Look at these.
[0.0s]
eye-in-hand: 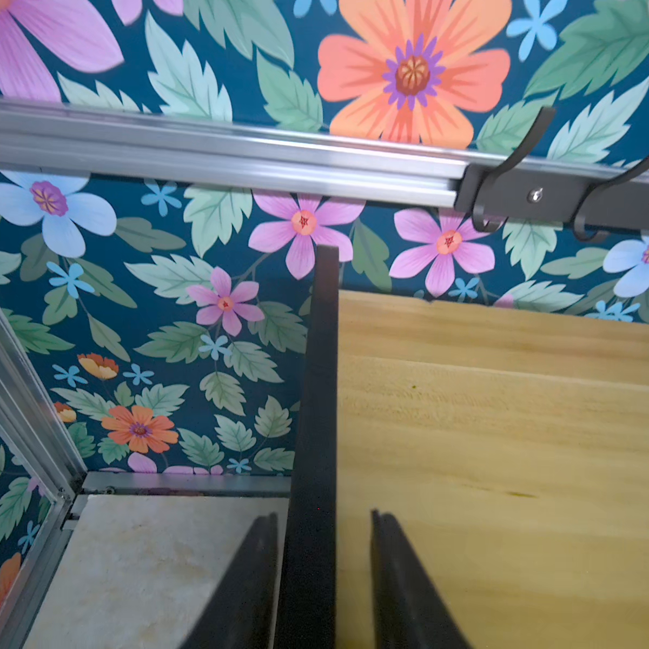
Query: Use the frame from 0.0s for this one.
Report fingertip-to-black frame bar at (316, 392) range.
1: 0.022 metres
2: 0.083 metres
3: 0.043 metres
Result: 3: 0.043 metres
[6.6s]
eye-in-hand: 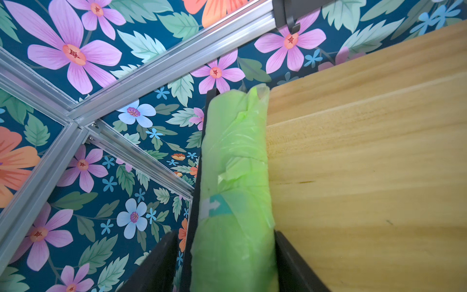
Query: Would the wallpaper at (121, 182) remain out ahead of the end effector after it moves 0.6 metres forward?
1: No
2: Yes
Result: 1: No
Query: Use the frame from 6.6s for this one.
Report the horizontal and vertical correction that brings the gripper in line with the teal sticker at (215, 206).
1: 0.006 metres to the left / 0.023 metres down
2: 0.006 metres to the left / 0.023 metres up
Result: 2: 0.006 metres to the left / 0.023 metres up
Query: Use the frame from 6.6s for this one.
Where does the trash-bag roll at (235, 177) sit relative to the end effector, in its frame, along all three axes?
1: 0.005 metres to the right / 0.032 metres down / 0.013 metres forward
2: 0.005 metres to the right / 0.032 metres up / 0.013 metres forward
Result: 2: 0.005 metres to the right / 0.032 metres up / 0.013 metres forward
